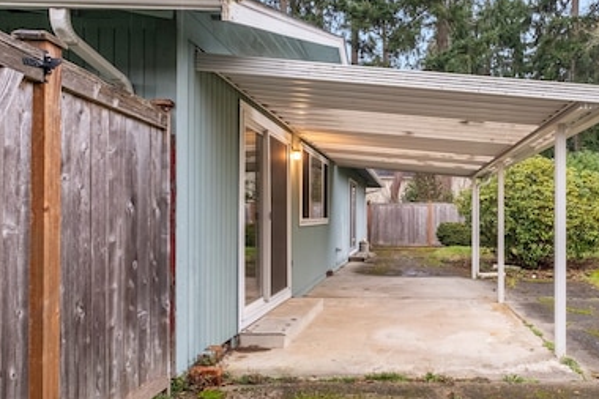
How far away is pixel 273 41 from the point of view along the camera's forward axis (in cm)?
619

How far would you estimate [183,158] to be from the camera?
3.92m

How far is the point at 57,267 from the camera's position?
2.42 meters

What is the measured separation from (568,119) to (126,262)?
3583 millimetres

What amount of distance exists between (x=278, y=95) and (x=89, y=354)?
3114 millimetres

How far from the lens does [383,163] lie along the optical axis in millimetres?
10243

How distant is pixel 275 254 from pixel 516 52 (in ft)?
61.8

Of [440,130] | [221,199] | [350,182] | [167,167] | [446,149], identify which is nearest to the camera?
[167,167]

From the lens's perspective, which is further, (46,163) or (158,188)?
(158,188)

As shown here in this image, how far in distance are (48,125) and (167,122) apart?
134 cm

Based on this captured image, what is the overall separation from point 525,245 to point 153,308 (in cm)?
921

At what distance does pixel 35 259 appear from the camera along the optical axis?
2.31 metres

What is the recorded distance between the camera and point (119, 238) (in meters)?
3.01

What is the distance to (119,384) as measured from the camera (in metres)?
2.96

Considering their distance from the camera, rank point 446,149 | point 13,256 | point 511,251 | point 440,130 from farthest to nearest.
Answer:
point 511,251, point 446,149, point 440,130, point 13,256

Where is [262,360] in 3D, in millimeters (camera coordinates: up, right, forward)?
(-1411, -313, 4371)

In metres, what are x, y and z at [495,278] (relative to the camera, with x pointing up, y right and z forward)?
(-1.57, 3.94, 9.57)

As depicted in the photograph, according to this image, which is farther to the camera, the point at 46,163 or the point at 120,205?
the point at 120,205

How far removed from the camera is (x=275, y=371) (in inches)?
160

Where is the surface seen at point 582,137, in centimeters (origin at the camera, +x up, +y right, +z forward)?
(270, 1235, 2085)

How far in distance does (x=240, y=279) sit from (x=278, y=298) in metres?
1.65

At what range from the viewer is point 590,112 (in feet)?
12.9
